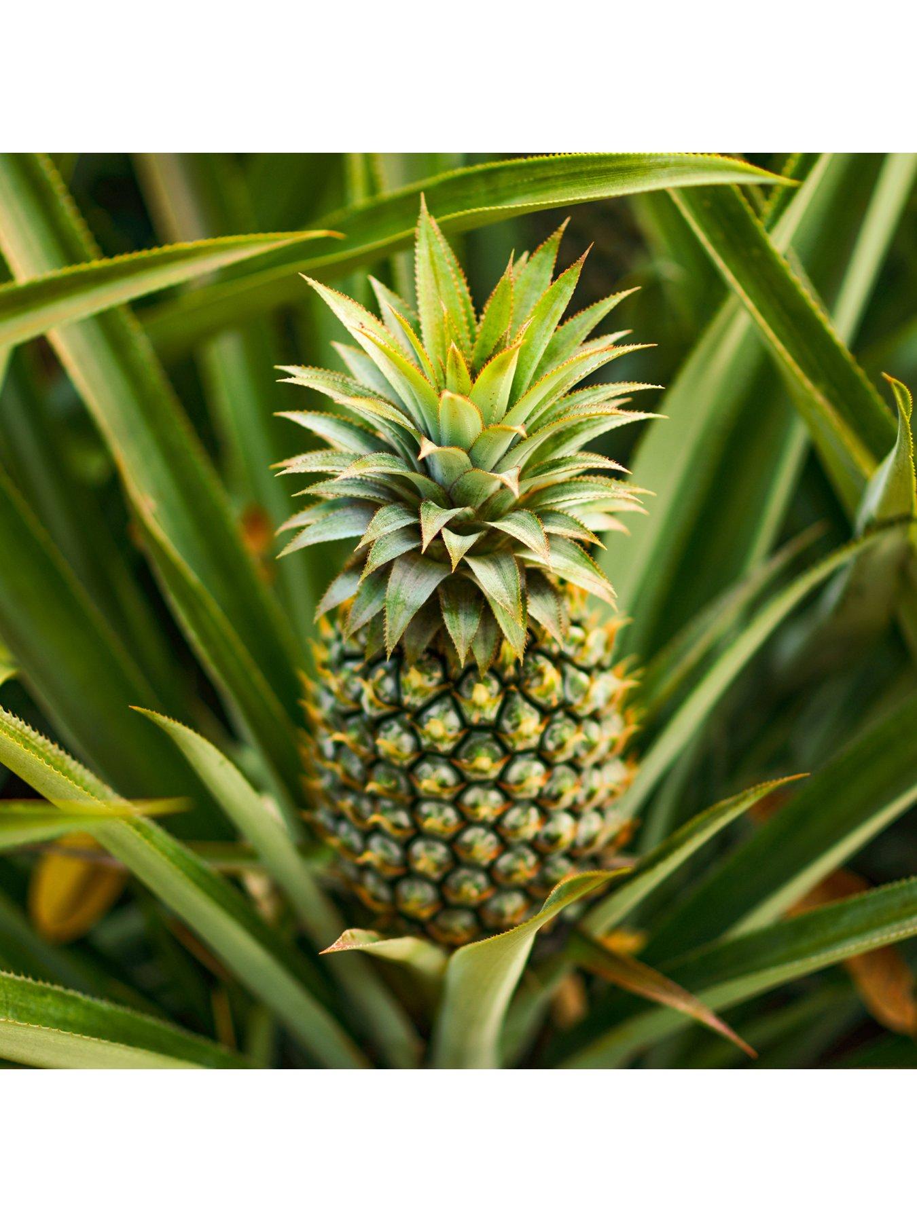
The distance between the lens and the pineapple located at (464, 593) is 43.1 cm.
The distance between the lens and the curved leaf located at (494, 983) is 42.4 cm.
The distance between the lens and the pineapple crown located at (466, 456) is 41.9 cm.
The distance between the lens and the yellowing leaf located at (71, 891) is 57.6 cm.
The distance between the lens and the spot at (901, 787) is 48.0 cm.
